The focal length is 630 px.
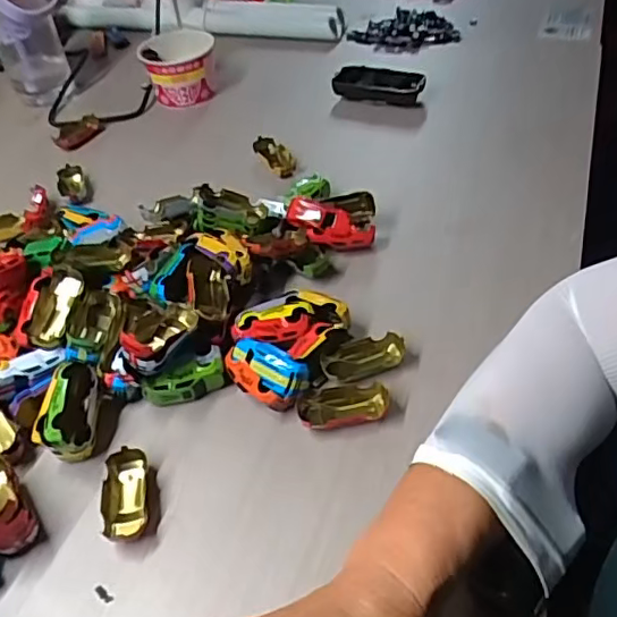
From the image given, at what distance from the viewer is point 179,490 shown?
42.6cm

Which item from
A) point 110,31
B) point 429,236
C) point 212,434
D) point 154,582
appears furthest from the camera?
point 110,31

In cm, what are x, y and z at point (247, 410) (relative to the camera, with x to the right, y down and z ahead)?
(-4.5, 7.5, 46.5)

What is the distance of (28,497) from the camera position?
17.27 inches

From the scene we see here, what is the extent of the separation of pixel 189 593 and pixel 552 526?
21.6 cm

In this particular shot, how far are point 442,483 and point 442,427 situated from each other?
0.033m

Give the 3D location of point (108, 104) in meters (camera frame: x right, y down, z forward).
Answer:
(-0.267, -0.272, 0.843)

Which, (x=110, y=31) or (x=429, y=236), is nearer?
(x=429, y=236)

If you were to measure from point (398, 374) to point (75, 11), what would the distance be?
0.839 m

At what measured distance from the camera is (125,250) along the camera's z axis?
56.7 centimetres

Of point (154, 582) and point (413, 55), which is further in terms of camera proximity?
point (413, 55)

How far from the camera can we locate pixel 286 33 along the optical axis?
0.803m

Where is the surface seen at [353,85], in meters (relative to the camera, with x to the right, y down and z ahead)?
(0.049, -0.246, 0.696)

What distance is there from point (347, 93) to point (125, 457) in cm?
46.9

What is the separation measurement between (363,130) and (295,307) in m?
0.287

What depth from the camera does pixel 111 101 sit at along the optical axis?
2.746 ft

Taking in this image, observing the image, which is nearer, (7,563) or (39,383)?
(7,563)

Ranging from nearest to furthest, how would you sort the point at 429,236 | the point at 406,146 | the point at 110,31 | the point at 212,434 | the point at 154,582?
the point at 154,582 < the point at 212,434 < the point at 429,236 < the point at 406,146 < the point at 110,31

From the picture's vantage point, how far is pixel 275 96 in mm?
828

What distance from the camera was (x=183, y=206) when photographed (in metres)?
0.597

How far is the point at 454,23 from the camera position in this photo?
0.774 metres

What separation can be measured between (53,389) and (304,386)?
0.175 meters

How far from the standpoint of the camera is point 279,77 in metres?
0.806
